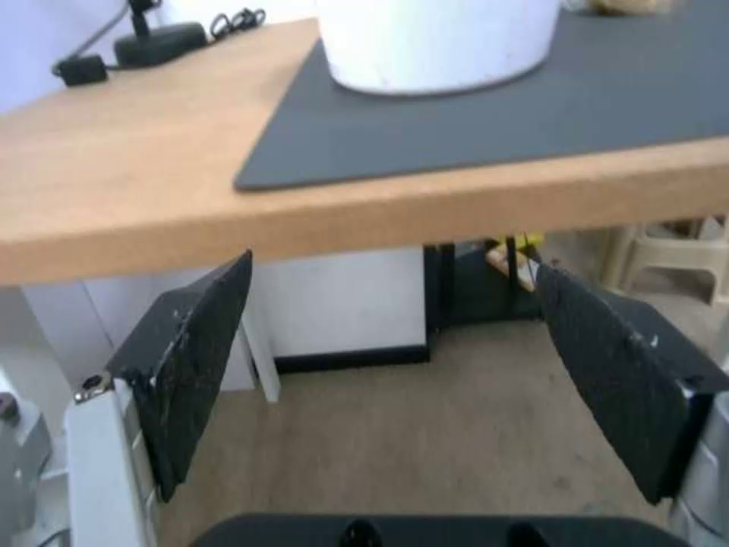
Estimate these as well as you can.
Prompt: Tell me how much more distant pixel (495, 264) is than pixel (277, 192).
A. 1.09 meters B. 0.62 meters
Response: A.

